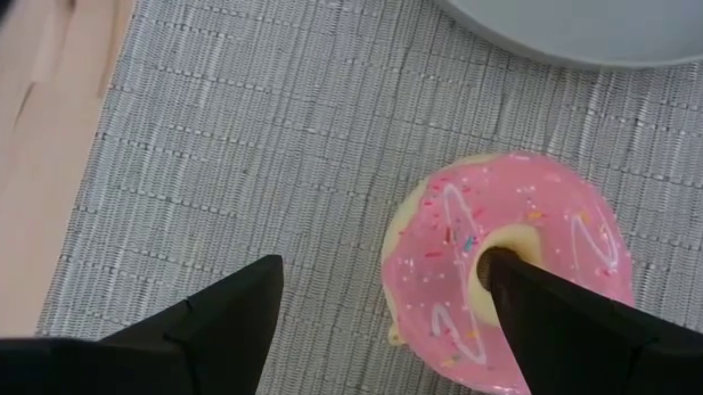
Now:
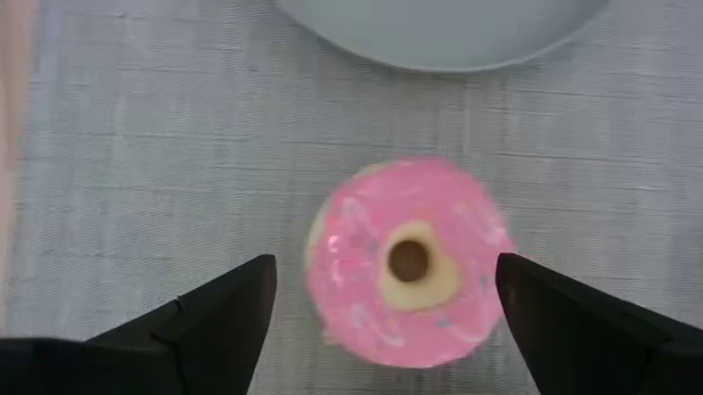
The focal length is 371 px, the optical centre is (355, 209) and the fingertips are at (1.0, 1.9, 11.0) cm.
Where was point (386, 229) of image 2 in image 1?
[486, 226]
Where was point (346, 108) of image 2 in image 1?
[453, 91]
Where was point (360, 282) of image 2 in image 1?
[448, 281]
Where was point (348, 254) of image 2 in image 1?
[438, 247]
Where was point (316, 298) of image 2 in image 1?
[390, 292]
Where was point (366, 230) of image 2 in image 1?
[463, 224]
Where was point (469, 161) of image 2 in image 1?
[584, 172]
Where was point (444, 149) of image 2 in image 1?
[556, 154]
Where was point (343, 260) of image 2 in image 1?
[432, 252]
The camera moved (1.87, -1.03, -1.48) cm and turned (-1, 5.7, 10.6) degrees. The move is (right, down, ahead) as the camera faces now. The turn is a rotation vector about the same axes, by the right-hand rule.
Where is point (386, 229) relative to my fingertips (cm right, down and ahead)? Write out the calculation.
In image 1: (486, 226)
Lens distortion: small
Corrected for the turn = (486, 226) rotated by (1, -5.7, -10.6) degrees = (446, 199)
Parallax in x = 446 - 386 = 60 px
Pixels from centre = 446 - 355 = 91 px
Depth = (focal length · move right - pixels from centre · move ahead) / parallax = (371 · 1.87 - 91 · (-1.48)) / 60 = (693.77 - (-134.68)) / 60 = 828.45 / 60 = 13.8 cm
Right of the camera = (x - centre x) · depth / focal length = (386 - 355) · 13.8 / 371 = 1.2 cm
Down from the camera = (y - centre y) · depth / focal length = (229 - 209) · 13.8 / 371 = 0.7 cm
From the fingertips = (right, down, depth) - fingertips = (1.2, 0.7, 13.8) - (1.0, 1.9, 11.0) = (0.2, -1.2, 2.8) cm
Between the fingers? no
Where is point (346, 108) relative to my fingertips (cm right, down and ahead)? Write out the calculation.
In image 1: (453, 91)
Lens distortion: small
Corrected for the turn = (453, 91) rotated by (1, -5.7, -10.6) degrees = (392, 74)
Parallax in x = 392 - 346 = 46 px
Pixels from centre = 392 - 355 = 37 px
Depth = (focal length · move right - pixels from centre · move ahead) / parallax = (371 · 1.87 - 37 · (-1.48)) / 46 = (693.77 - (-54.76)) / 46 = 748.53 / 46 = 16.3 cm
Right of the camera = (x - centre x) · depth / focal length = (346 - 355) · 16.3 / 371 = -0.4 cm
Down from the camera = (y - centre y) · depth / focal length = (108 - 209) · 16.3 / 371 = -4.4 cm
From the fingertips = (right, down, depth) - fingertips = (-0.4, -4.4, 16.3) - (1.0, 1.9, 11.0) = (-1.4, -6.3, 5.3) cm
Between the fingers? no
